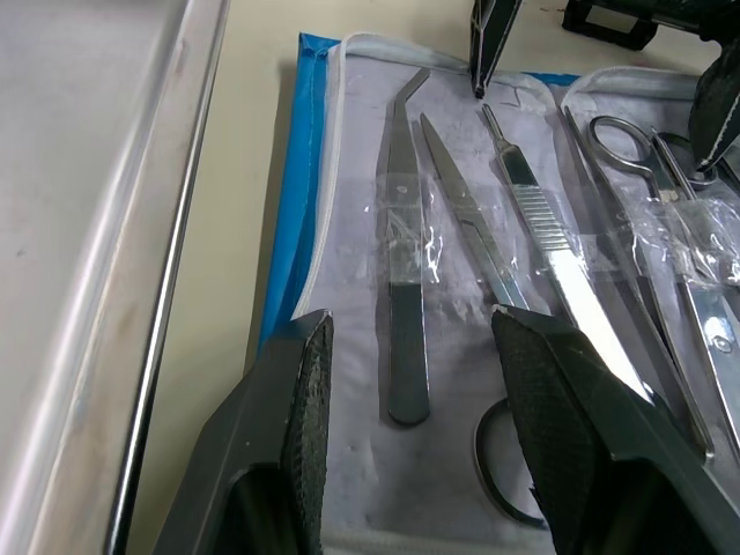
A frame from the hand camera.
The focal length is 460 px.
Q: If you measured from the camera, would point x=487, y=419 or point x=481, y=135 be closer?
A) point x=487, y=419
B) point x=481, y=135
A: A) point x=487, y=419
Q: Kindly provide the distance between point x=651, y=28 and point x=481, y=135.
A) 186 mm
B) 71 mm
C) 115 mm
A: C) 115 mm
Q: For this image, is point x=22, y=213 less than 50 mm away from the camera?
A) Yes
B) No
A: B) No
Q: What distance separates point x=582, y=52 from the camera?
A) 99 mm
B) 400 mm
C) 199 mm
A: C) 199 mm
